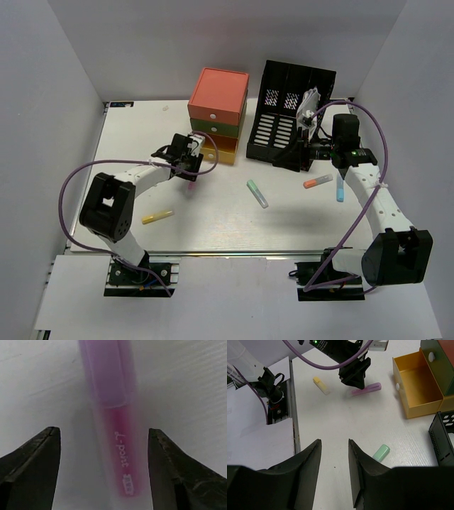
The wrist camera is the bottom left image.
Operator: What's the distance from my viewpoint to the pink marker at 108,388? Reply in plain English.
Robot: Somewhere near 0.158 meters.
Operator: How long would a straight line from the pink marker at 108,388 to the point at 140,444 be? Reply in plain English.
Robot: Looks like 0.038 meters.
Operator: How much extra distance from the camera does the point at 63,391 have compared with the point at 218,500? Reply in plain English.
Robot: Approximately 0.107 meters.
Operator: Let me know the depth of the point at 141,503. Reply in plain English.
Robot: Roughly 0.195 meters from the viewpoint.
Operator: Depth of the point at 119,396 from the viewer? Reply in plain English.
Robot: 0.160 meters, roughly.
